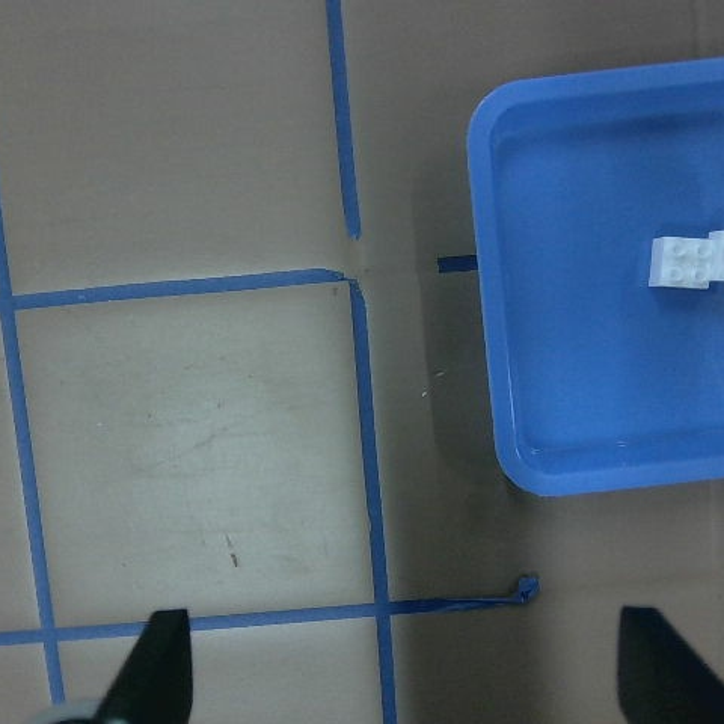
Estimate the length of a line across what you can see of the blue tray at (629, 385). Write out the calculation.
Physical span ≈ 26.1 cm
Edge pixels: (646, 66), (686, 481)
Span in pixels = sqrt((686 - 646)^2 + (481 - 66)^2) = 417 px
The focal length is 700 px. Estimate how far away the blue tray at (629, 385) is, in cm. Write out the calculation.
Distance from the camera = focal length * physical span / span in pixels = 700 * 26.1 / 417 = 43.8 cm
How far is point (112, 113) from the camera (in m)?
0.467
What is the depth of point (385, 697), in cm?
50.6
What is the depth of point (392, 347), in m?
0.481
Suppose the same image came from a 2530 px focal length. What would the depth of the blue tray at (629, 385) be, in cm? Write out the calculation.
Distance from the camera = focal length * physical span / span in pixels = 2530 * 26.1 / 417 = 158.4 cm
